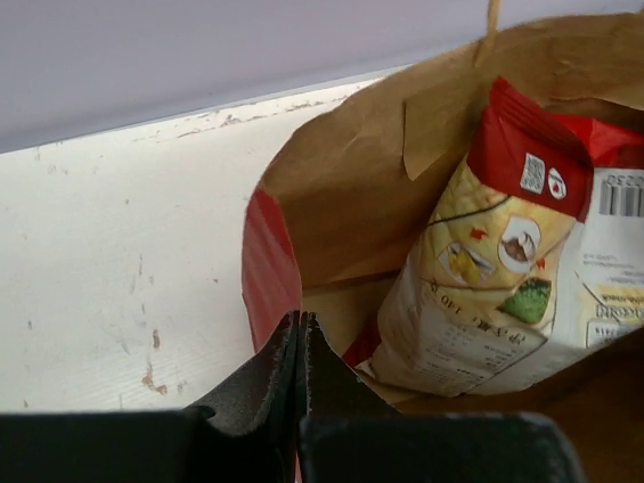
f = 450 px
[request] Estimate the camera's range to the white-yellow-red bag at (492,285). In inches, please. Digits only.
[reply] 8.3
[request] Of the two, the point at (322,398) and the point at (382,423), which is closest to the camera?
[reply] point at (382,423)
[request] The point at (361,313) is how far from the camera (inches)? Digits only.
[reply] 13.9
[request] Which one is closer up, the point at (507,14) or the point at (135,346)?
[reply] point at (135,346)
[request] Estimate the camera's range to the point at (327,314). In inches, please. Digits only.
[reply] 13.8
[request] Find the real distance, not the image one, between the point at (382,423) and the white-yellow-red bag at (492,285). In inches, please. Digits only.
[reply] 7.7
[request] Judge whether the point at (50,256) lies more than 27 inches away from the camera. True or false?
[reply] false
